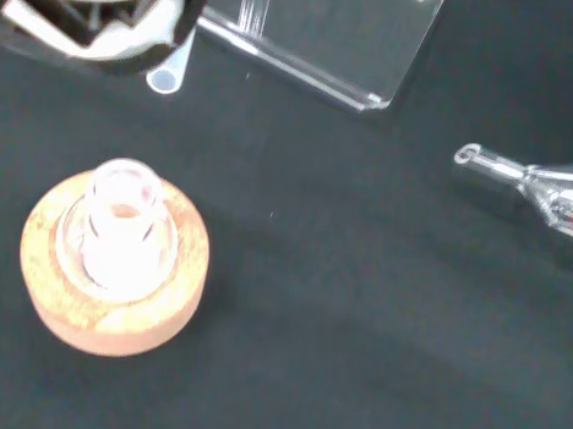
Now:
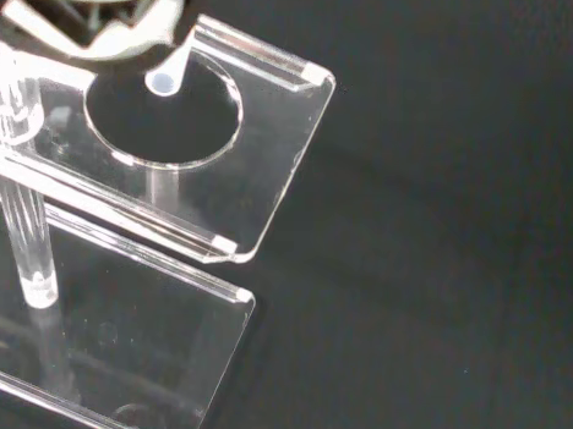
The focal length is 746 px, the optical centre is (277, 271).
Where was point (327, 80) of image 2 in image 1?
out of view
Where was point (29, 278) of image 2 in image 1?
out of view
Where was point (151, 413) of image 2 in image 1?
[356, 70]
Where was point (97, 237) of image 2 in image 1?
out of view
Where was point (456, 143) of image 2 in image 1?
out of view
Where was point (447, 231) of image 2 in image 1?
out of view
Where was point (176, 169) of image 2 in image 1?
out of view
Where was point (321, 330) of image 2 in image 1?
[499, 24]
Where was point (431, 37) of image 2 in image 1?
out of view
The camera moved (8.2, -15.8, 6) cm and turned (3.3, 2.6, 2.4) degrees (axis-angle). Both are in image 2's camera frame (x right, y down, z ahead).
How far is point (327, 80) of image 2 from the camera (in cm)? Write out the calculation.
Same point in image 1: out of view, so can't triangulate
Depth by eye: about 23.6 cm
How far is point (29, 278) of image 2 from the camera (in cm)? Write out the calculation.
Same point in image 1: out of view, so can't triangulate
Depth by eye: about 34.3 cm
